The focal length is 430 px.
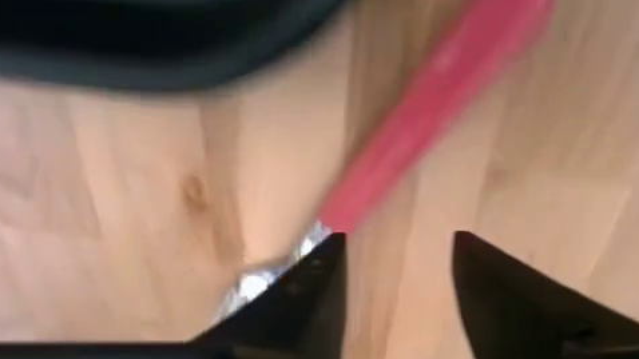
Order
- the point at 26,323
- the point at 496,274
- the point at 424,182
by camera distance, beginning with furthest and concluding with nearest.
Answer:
the point at 26,323 → the point at 424,182 → the point at 496,274

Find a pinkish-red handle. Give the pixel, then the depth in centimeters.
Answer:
(441, 83), 11.6 centimeters

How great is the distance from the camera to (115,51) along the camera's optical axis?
119mm

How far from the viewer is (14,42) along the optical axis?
0.12m

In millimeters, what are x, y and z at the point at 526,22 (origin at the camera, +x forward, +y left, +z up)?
(105, -53, 40)

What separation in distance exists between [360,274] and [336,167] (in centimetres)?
4.4

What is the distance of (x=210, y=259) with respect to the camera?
0.16m

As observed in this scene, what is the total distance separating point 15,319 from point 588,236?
0.766ft

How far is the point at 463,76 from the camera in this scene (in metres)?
0.11

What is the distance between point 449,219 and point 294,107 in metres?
0.06

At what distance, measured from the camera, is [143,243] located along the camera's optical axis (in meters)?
0.16

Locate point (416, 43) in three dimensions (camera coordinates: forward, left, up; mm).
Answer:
(114, -26, 37)

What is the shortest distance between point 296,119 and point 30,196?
0.10 meters

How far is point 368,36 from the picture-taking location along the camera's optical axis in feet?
0.38

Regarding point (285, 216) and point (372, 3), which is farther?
point (285, 216)

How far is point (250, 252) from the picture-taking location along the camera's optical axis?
15.7 cm

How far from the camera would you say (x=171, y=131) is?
0.14 metres

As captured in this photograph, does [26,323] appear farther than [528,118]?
Yes
